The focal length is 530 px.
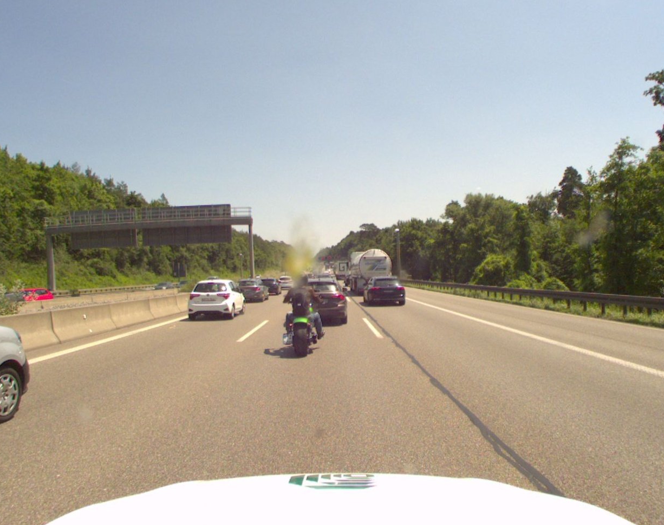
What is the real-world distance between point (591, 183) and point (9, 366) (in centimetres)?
4214

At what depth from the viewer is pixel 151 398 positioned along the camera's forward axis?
22.0ft

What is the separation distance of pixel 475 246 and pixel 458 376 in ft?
208

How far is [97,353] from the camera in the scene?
11054 millimetres

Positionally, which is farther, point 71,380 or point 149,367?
point 149,367

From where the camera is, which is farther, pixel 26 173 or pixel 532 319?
pixel 26 173

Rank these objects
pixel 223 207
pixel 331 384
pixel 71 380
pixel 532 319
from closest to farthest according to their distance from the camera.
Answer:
pixel 331 384
pixel 71 380
pixel 532 319
pixel 223 207

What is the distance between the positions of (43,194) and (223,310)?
205 ft

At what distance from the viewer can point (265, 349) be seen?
11.2m

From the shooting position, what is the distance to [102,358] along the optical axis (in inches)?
403

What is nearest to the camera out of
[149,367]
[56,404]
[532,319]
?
[56,404]

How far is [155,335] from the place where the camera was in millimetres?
14550

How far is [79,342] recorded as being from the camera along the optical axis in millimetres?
13230

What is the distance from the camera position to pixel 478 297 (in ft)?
106

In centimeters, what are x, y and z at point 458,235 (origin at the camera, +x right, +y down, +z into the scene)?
(1833, -369, 7678)

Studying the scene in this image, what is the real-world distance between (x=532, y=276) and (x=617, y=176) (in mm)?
20457

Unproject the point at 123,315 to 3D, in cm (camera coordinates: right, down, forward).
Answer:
(-689, 173, 1717)

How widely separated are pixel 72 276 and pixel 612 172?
6464cm

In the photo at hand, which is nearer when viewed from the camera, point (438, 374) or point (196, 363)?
point (438, 374)

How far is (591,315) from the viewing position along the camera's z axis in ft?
61.3

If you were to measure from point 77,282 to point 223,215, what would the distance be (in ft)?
84.3

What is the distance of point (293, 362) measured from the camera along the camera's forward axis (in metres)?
9.39

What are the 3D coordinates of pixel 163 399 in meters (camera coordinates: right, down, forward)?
(-2.17, 1.75, 6.68)
